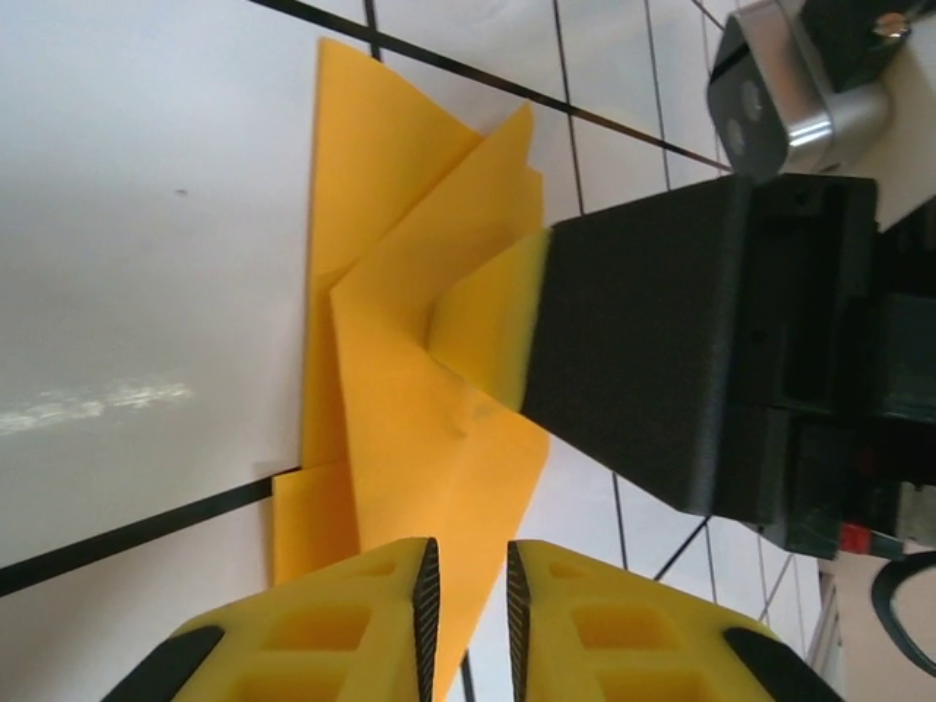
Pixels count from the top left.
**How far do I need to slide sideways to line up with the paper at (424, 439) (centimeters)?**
Left 1.2 cm.

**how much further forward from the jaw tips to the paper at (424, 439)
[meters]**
0.052 m.

